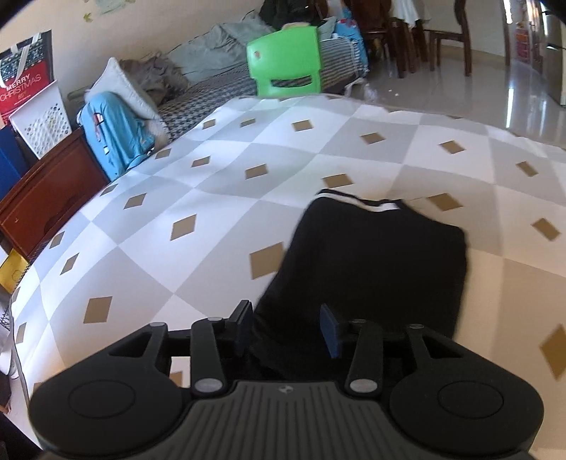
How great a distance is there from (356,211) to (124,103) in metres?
0.715

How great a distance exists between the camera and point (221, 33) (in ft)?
4.083

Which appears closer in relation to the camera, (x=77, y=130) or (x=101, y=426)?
(x=101, y=426)

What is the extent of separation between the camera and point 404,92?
1494mm

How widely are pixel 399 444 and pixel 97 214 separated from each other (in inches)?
25.13

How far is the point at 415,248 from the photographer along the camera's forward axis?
0.751 feet

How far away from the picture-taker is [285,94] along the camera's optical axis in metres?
0.800

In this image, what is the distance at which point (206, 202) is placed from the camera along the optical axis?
0.441 m

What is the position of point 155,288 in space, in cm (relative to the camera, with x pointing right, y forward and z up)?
(-17.0, 31.8, -7.7)

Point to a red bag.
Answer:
(21, 89)

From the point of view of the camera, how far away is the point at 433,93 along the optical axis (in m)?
1.456

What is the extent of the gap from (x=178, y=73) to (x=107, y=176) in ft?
2.162

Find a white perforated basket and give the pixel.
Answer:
(41, 122)

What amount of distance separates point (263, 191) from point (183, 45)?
132.1 cm

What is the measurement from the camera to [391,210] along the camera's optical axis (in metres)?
0.260

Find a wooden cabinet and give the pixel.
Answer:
[46, 198]

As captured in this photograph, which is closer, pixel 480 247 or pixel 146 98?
pixel 480 247

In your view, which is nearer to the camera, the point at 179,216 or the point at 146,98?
the point at 179,216

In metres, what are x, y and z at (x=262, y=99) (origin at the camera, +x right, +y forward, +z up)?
(-0.070, 0.818, 0.445)

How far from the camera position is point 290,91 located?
0.787 m

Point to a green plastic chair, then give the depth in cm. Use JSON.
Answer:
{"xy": [287, 62], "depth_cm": 72.6}
